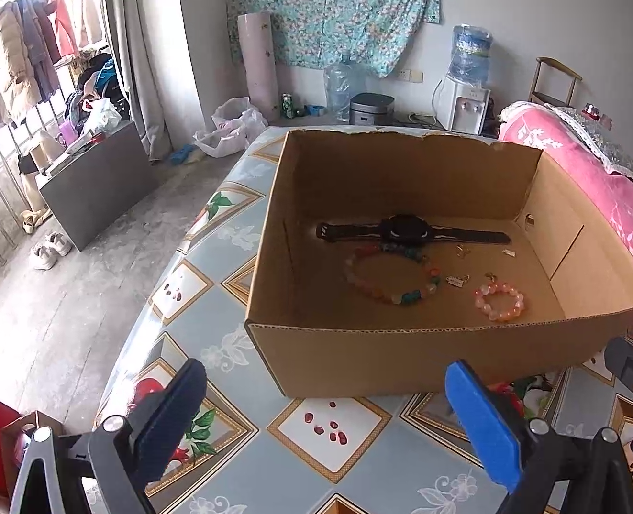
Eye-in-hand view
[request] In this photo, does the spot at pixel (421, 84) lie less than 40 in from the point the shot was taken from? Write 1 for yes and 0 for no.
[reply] 0
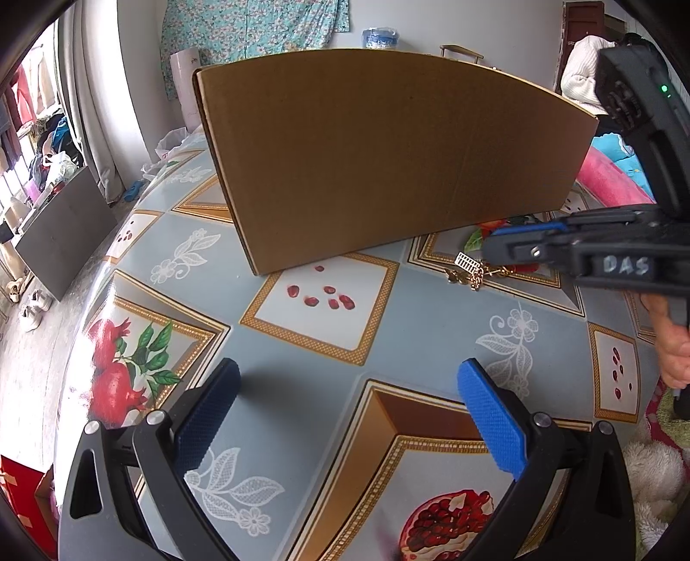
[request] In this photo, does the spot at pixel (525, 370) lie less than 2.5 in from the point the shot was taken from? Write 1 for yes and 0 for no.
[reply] 0
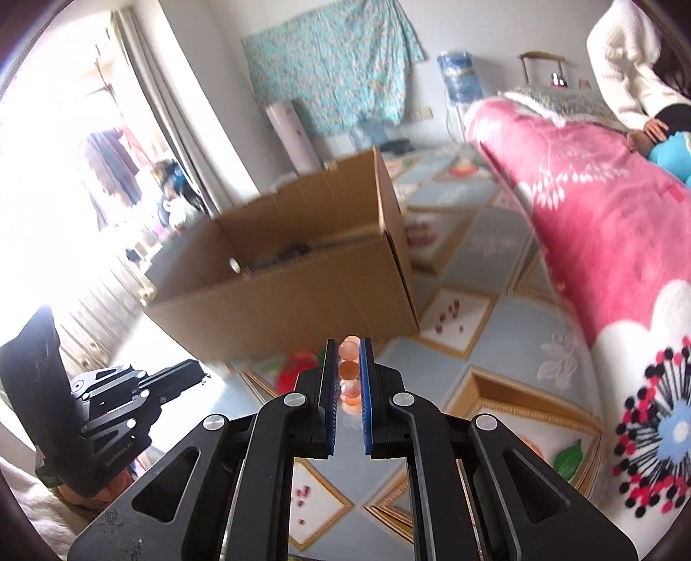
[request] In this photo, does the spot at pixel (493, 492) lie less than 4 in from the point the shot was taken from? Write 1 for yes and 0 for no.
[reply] 1
